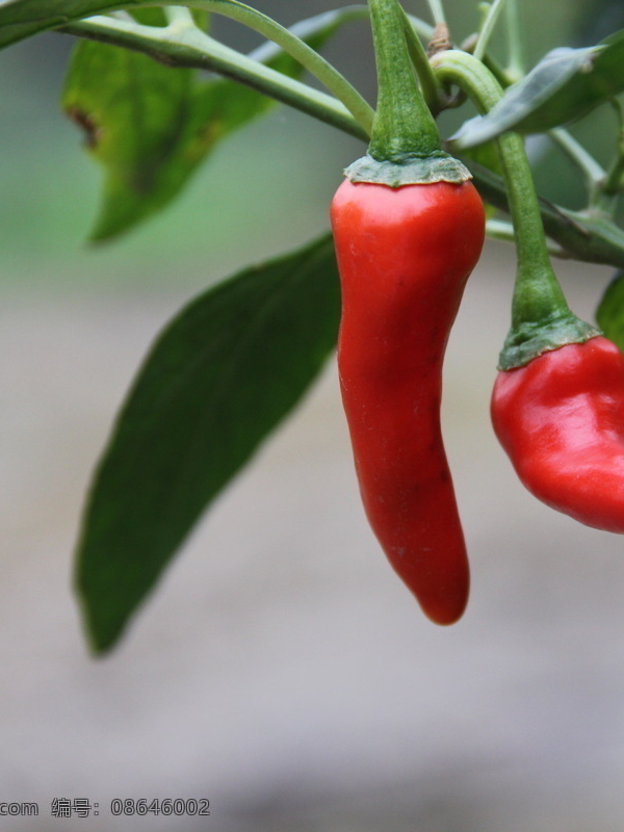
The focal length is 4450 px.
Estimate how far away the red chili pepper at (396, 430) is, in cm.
61.7
